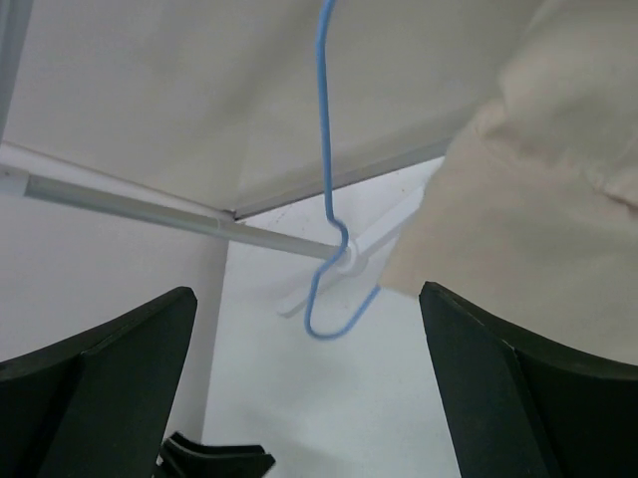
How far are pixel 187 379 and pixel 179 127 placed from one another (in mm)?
600

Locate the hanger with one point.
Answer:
(325,129)

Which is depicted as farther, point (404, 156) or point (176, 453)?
point (404, 156)

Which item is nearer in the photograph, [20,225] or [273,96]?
[273,96]

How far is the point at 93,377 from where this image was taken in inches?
3.27

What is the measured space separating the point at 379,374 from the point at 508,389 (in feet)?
1.621

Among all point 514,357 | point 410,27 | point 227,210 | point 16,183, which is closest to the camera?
point 514,357

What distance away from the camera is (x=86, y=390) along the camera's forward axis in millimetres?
81

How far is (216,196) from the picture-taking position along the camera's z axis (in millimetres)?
935

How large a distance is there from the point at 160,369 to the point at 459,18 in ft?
1.252

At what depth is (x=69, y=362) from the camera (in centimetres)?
7.8

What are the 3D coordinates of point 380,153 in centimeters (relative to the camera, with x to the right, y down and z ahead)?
(9.5, -14.0, 62.8)

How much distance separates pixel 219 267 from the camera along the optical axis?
40.34 inches

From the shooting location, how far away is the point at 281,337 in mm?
728

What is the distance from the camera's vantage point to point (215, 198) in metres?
0.953

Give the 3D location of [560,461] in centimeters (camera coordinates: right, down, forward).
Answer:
(4.1, 3.8, 6.7)

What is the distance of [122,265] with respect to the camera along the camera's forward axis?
870 millimetres

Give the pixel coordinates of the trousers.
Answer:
[537,199]

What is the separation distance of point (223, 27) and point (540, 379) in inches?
17.24
